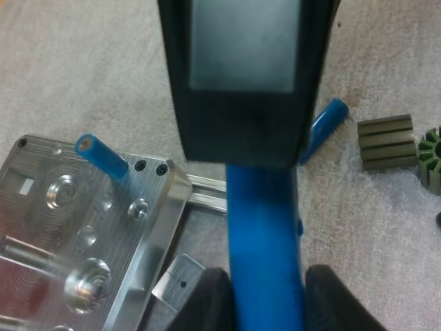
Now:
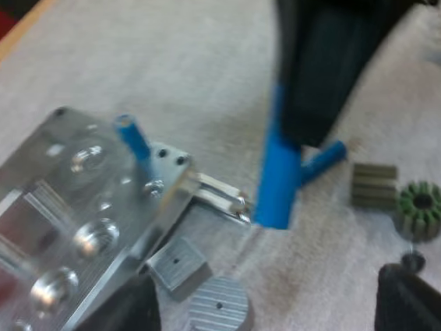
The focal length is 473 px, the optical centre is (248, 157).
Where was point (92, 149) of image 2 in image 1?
[62, 179]
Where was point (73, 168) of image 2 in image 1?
[47, 206]
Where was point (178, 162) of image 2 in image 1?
[159, 172]
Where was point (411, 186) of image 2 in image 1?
[429, 134]
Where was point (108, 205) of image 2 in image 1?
[95, 238]
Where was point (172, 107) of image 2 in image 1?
[145, 103]
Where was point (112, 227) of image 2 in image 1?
[103, 264]
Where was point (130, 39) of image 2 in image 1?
[84, 37]
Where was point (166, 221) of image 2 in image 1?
[163, 238]
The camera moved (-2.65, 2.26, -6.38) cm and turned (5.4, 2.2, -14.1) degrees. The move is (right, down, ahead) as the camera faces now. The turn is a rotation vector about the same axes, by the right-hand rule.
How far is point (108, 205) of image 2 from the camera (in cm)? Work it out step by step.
Same point in image 1: (95, 238)
Lens distortion: small
Corrected for the turn = (95, 238) rotated by (-5.4, -2.2, 14.1) degrees = (51, 242)
Parallax in x = 51 − 108 = -57 px
Pixels from centre = 51 − 248 = -197 px
Depth = (focal length × move right − pixels from centre × move ahead) / parallax = (473 × (-2.65) − (-197) × (-6.38)) / (-57) = (-1253.45 − 1256.86) / (-57) = -2510.31 / (-57) = 44.0 cm
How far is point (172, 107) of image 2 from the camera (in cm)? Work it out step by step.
Same point in image 1: (145, 103)
Lens distortion: small
Corrected for the turn = (145, 103) rotated by (-5.4, -2.2, 14.1) degrees = (138, 121)
Parallax in x = 138 − 172 = -34 px
Pixels from centre = 138 − 248 = -110 px
Depth = (focal length × move right − pixels from centre × move ahead) / parallax = (473 × (-2.65) − (-110) × (-6.38)) / (-34) = (-1253.45 − 701.8) / (-34) = -1955.25 / (-34) = 57.5 cm
